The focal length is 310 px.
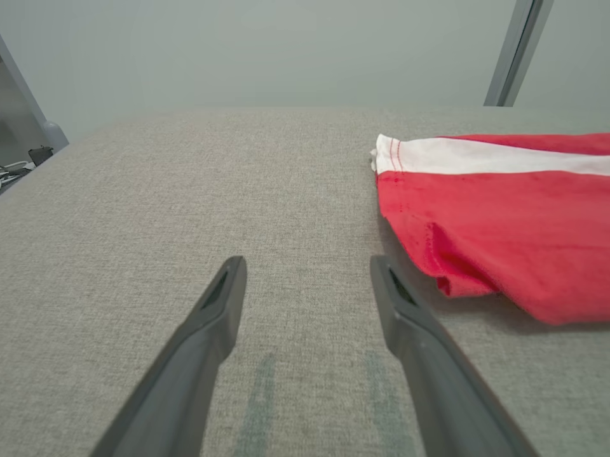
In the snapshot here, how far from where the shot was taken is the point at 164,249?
0.641 ft

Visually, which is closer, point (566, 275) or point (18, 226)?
point (566, 275)

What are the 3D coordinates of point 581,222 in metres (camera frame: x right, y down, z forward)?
(0.150, -0.004, 0.160)

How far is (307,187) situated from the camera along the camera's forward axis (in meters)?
0.232

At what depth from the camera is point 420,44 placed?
0.572m

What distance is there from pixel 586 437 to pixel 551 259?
7.5 cm

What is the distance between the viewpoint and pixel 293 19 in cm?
56.0

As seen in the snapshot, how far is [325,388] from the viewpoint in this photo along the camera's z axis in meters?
0.129

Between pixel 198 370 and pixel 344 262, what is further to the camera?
pixel 344 262

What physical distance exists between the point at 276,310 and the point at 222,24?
599mm

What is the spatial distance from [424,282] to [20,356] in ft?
0.684

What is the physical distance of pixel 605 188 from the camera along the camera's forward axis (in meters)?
0.186

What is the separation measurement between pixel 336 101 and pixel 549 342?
0.604 meters

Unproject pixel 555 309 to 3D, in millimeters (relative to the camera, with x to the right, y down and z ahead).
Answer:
(107, 35, 125)

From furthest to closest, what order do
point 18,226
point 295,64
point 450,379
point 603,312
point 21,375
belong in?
point 295,64
point 18,226
point 21,375
point 603,312
point 450,379

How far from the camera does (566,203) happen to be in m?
0.180

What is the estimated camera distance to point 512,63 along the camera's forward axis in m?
0.589

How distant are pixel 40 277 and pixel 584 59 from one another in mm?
870

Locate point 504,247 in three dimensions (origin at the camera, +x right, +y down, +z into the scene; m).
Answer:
(0.101, 0.009, 0.152)

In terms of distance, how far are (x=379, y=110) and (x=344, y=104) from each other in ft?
1.015

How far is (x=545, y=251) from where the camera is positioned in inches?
5.72

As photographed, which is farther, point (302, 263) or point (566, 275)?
point (302, 263)

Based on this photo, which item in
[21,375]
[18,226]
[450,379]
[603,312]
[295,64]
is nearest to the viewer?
[450,379]
